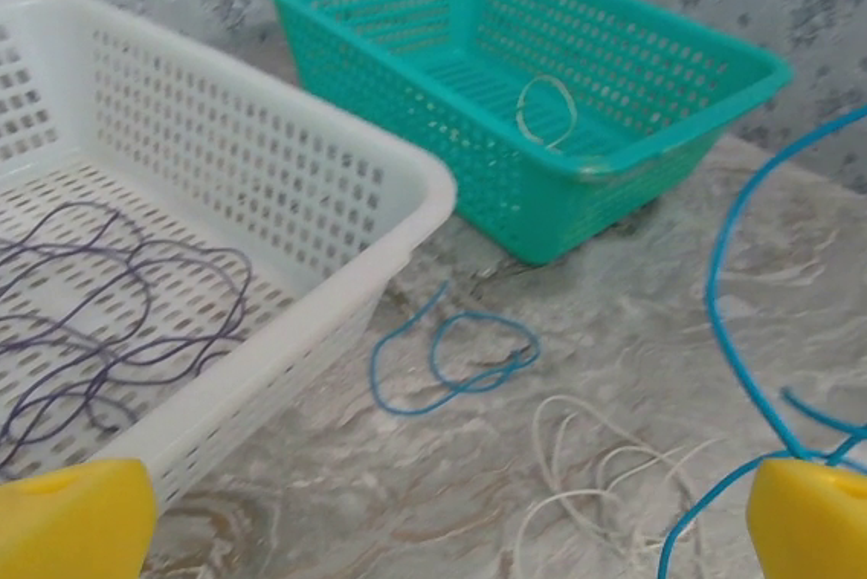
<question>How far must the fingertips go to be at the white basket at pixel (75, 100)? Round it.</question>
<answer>0.44 metres</answer>
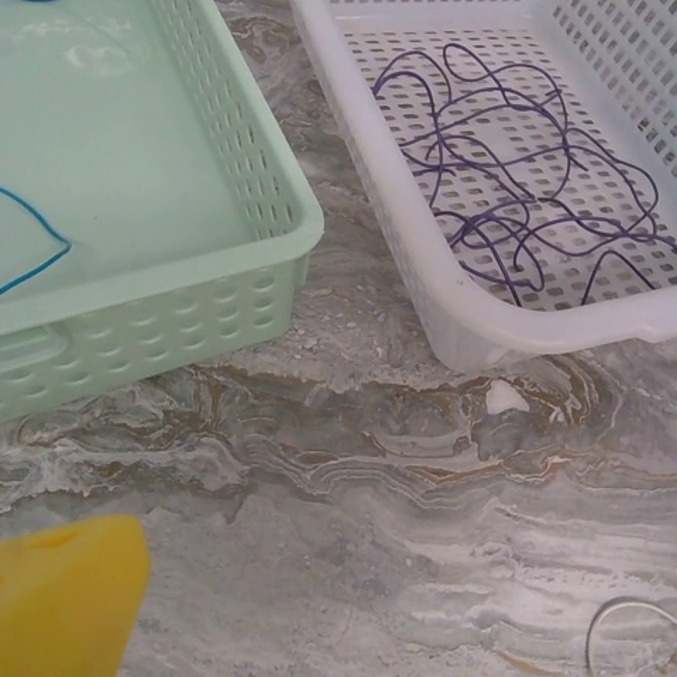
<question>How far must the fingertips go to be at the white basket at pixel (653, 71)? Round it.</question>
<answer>0.37 metres</answer>
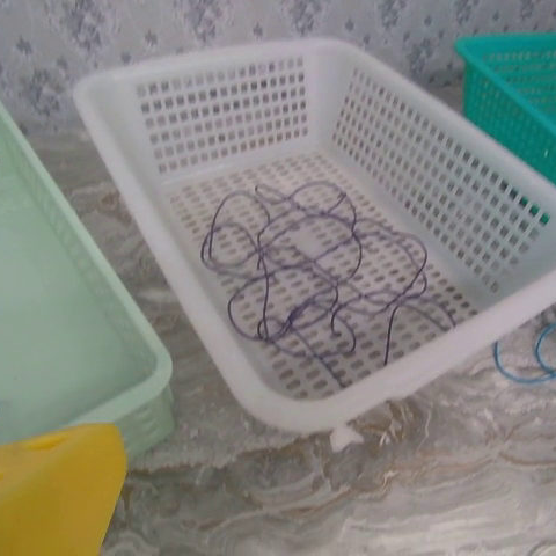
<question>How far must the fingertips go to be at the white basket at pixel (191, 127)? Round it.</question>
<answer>0.40 metres</answer>
